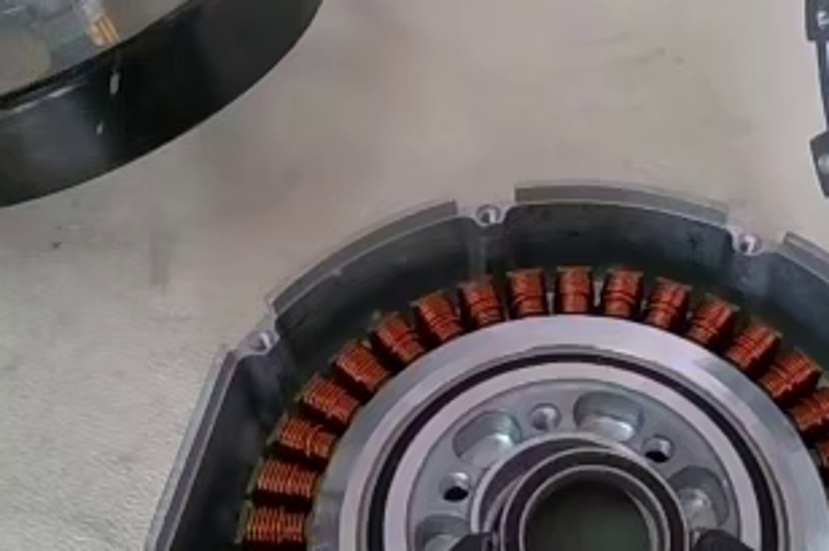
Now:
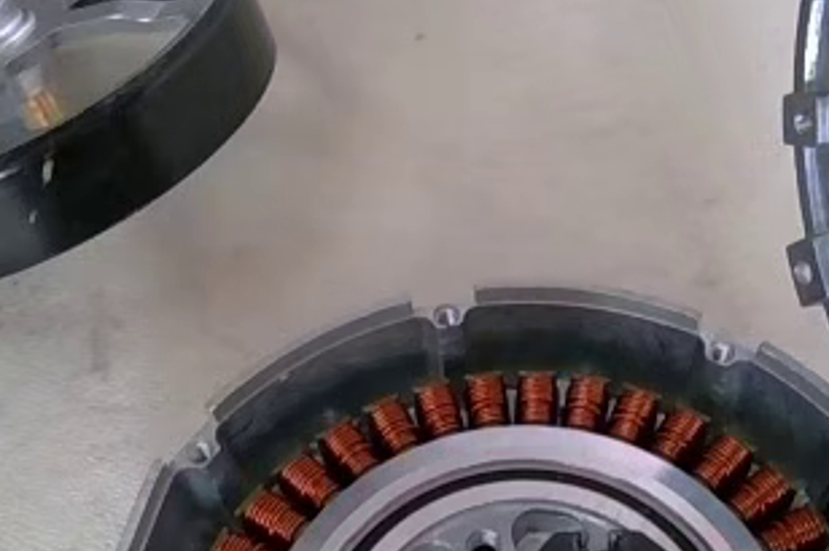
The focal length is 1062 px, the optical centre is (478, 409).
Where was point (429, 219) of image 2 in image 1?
[469, 143]
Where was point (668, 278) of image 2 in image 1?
[700, 195]
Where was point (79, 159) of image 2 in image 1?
[143, 73]
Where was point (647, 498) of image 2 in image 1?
[682, 379]
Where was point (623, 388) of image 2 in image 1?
[656, 281]
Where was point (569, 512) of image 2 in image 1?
[606, 389]
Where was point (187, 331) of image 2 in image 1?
[239, 248]
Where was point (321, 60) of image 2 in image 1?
out of view
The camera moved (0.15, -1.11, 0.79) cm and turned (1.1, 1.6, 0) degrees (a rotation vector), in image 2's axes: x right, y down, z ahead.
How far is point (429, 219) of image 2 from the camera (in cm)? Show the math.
Match in image 1: (469, 143)
Lens distortion: small
With the camera's turn undone = (469, 143) rotated by (-1.1, -1.6, 0) degrees = (439, 164)
Disparity in y = 164 - 219 = -55 px
Pixels from centre = 164 - 409 = -245 px
Depth = (focal length * move down - pixels from centre * move ahead) / disparity = (1062 * (-1.11) - (-245) * 0.79) / (-55) = (-1178.82 - (-193.55)) / (-55) = -985.27 / (-55) = 17.9 cm
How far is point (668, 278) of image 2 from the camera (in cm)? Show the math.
Match in image 1: (700, 195)
Lens distortion: small
With the camera's turn undone = (700, 195) rotated by (-1.1, -1.6, 0) degrees = (668, 217)
Disparity in y = 217 - 278 = -61 px
Pixels from centre = 217 - 409 = -192 px
Depth = (focal length * move down - pixels from centre * move ahead) / disparity = (1062 * (-1.11) - (-192) * 0.79) / (-61) = (-1178.82 - (-151.68)) / (-61) = -1027.14 / (-61) = 16.8 cm
